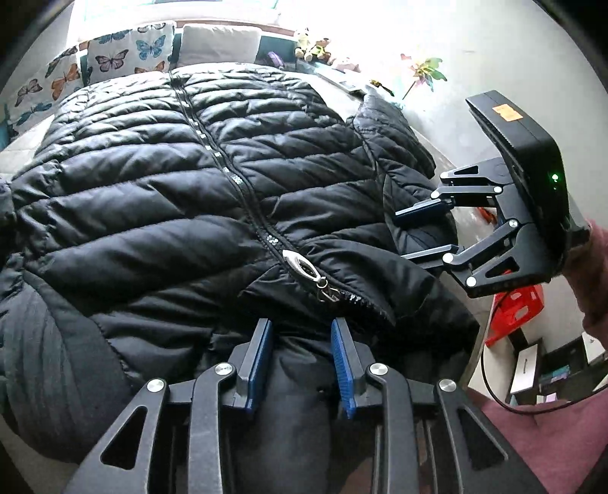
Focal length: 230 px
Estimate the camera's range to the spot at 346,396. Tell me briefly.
From where the picture was taken, the spot at 346,396 is about 0.075 meters away.
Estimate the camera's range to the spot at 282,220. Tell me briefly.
From where the picture was taken, the spot at 282,220 is about 0.156 meters away.
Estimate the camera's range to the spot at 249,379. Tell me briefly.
From where the picture was taken, the spot at 249,379 is about 0.078 meters away.
